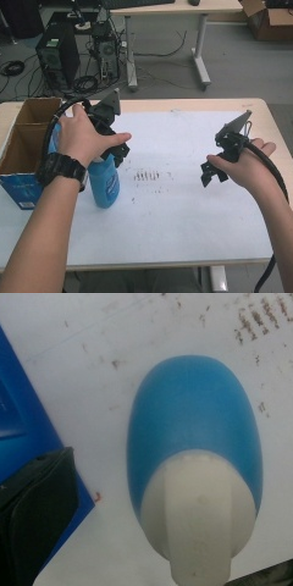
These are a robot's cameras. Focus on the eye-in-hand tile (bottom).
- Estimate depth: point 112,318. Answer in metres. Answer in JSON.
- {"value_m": 0.246}
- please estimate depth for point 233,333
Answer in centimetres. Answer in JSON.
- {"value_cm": 23.4}
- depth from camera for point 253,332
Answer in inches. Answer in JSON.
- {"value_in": 9.1}
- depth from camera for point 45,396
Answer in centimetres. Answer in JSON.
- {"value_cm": 26.8}
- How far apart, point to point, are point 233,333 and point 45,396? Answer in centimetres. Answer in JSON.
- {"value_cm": 18.9}
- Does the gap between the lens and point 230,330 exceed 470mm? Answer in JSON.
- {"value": false}
